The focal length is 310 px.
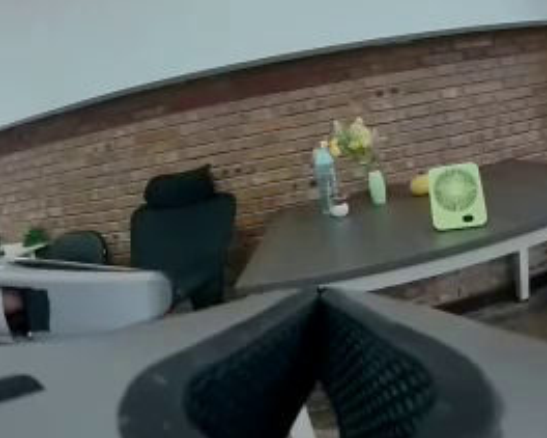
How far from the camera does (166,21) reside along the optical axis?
1210 millimetres

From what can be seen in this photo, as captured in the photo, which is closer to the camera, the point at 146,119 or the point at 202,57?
the point at 202,57

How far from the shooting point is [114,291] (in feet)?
0.47

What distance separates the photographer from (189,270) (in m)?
1.25

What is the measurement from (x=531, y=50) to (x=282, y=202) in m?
1.52

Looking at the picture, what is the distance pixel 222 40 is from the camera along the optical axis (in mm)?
1200

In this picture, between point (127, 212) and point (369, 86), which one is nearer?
point (369, 86)

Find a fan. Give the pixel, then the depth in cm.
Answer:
(454, 198), 70.0 cm

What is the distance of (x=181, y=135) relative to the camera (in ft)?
4.79

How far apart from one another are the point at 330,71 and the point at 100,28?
1.14m

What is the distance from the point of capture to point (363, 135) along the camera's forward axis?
108.7 cm

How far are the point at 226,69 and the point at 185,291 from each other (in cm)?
95.6

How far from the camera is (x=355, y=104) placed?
131.8 cm

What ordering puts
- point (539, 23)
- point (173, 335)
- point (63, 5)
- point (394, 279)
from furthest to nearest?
point (63, 5) → point (539, 23) → point (394, 279) → point (173, 335)

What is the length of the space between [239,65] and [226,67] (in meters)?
0.06

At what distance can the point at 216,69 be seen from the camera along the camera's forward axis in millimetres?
1263

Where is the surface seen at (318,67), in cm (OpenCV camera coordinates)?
(19.1, -68.4, 129.9)

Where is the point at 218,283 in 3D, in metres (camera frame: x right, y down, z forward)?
(-0.207, 0.243, 1.216)
